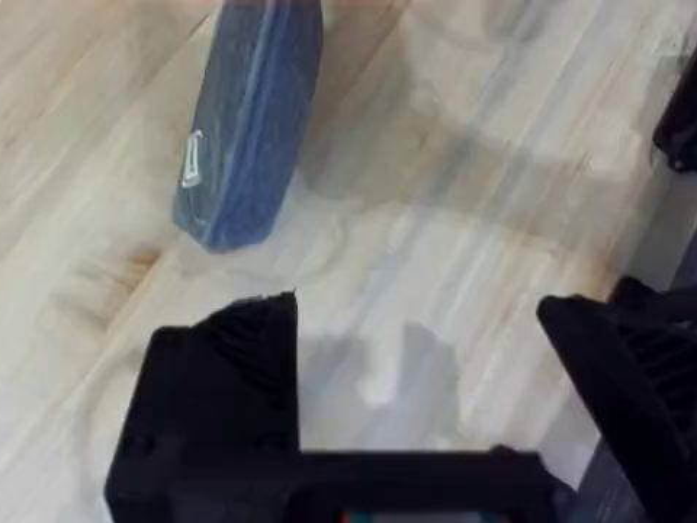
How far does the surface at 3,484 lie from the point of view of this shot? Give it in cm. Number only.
33
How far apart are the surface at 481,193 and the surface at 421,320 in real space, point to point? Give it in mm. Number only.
119
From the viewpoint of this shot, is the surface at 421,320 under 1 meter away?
yes
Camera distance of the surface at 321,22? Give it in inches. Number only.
16
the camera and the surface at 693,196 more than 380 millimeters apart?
yes
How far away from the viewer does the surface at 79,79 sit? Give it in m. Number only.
0.40
